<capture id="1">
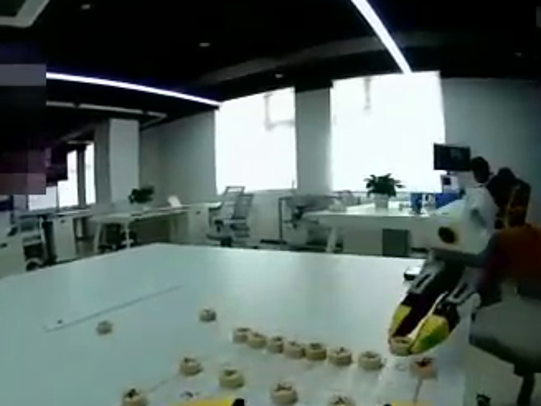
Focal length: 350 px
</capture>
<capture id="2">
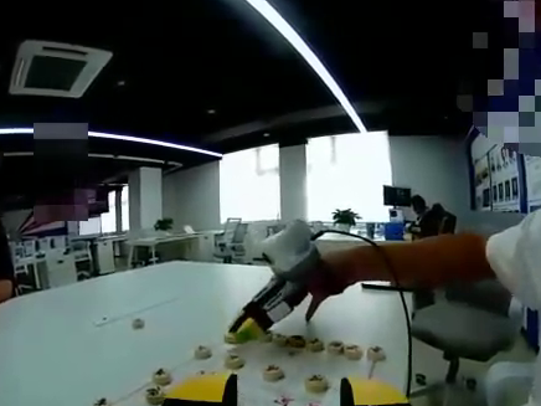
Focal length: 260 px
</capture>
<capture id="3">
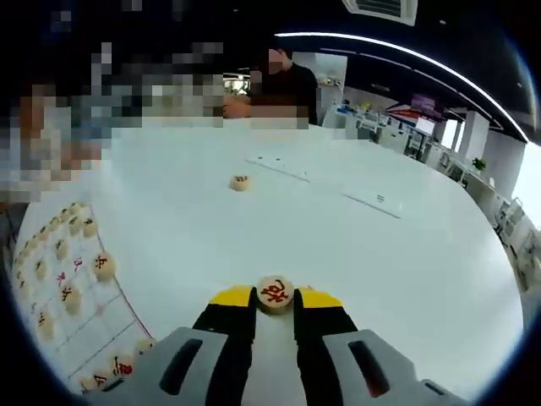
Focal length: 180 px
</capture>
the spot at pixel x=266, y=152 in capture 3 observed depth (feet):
1.2
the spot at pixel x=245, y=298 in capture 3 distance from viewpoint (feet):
0.3
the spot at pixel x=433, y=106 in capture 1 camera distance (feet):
13.6
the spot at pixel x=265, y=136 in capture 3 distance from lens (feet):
1.6
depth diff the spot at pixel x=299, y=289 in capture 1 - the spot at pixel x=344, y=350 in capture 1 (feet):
0.9
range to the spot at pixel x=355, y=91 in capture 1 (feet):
15.6
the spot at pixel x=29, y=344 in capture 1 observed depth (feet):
1.3
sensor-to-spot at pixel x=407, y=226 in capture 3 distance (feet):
0.7
